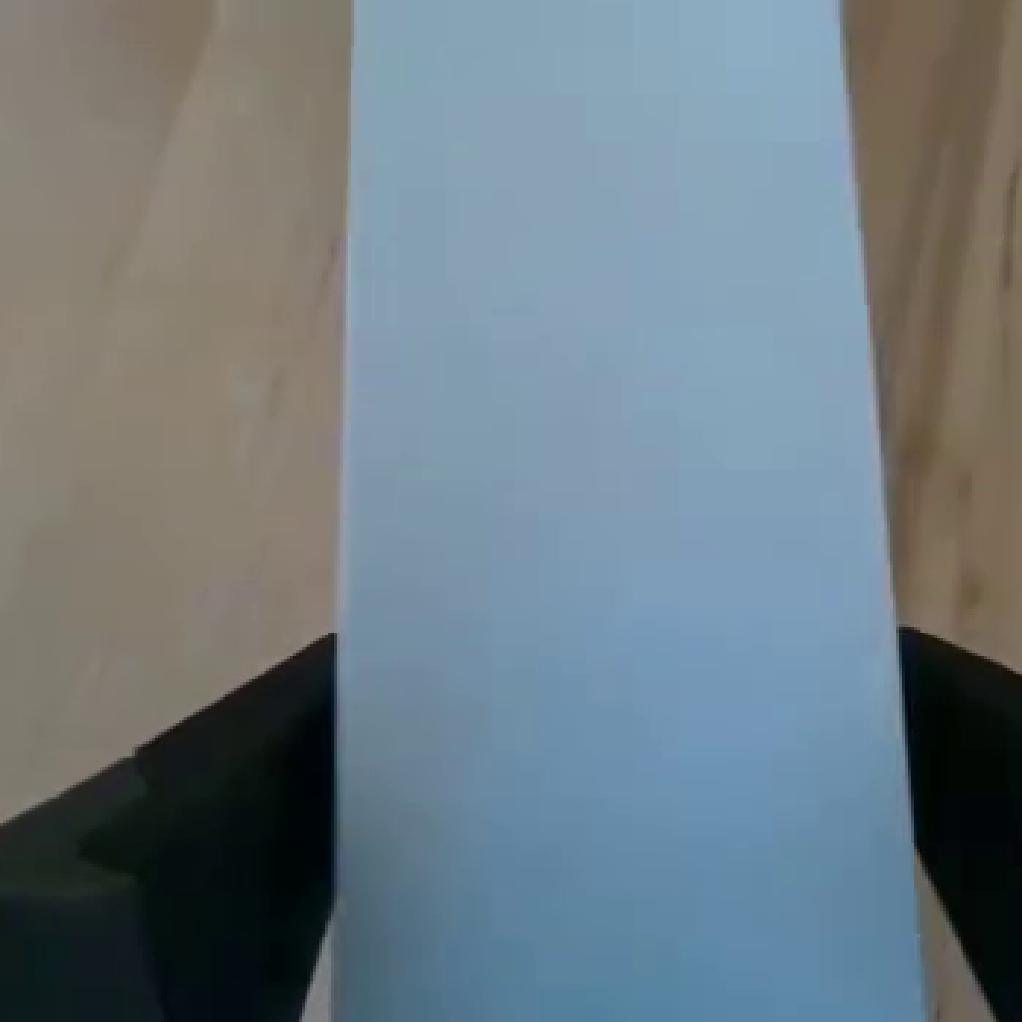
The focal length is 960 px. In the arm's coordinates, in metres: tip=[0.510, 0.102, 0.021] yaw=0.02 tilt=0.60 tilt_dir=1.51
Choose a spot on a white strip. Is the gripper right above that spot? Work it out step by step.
White strip: pixel (628, 795)
Where the gripper would land: (632, 688)
Gap right in the picture ≈ -0.004 m
Gap up in the picture ≈ -0.011 m
Picture right, in the arm's axes = (cos(yaw), sin(yaw)) = (cos(0.02), sin(0.02)) = (1.000, 0.020)
Picture up, in the arm's axes = (-sin(yaw), cos(yaw)) = (-0.020, 1.000)
Move = gap right × picture right + gap up × picture up = -0.004 × (1.000, 0.020) + (-0.011) × (-0.020, 1.000) = (-0.004, -0.011) m
Target = tip + move = (0.510, 0.102) + (-0.004, -0.011) = (0.506, 0.091) m
Distance to move = √((-0.004)² + (-0.011)²) = 0.012 m
Lined up (within 0.02 m)? 0.012 < 0.02, so yes
